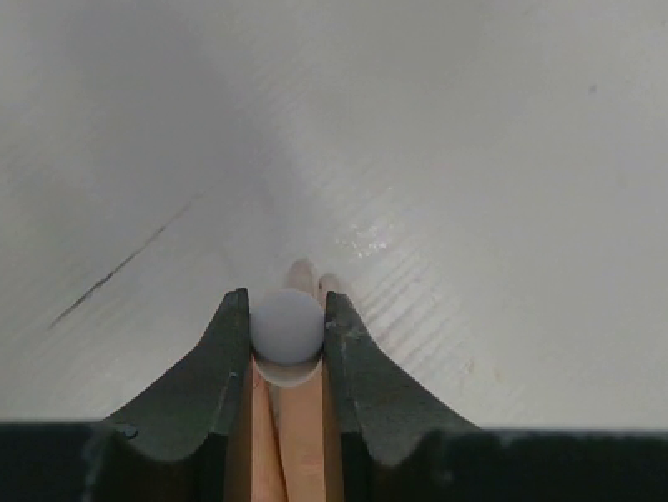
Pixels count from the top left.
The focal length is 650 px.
(1) closer one? the point at column 615, row 143 / the point at column 383, row 368
Solution: The point at column 383, row 368
(2) More than 20 inches between the camera and the point at column 205, row 253? Yes or no?
Solution: No
(3) What's the distance from my viewpoint to the point at column 565, row 228?
Solution: 8.7 inches
(4) What's the spatial distance between the point at column 383, row 368 and the point at column 565, row 228?
Solution: 5.6 inches
(5) depth of the point at column 150, row 258
Solution: 8.0 inches
(6) Give me the depth of the point at column 623, row 306.
Solution: 9.1 inches
(7) depth from camera for the point at column 486, row 98
Solution: 8.3 inches
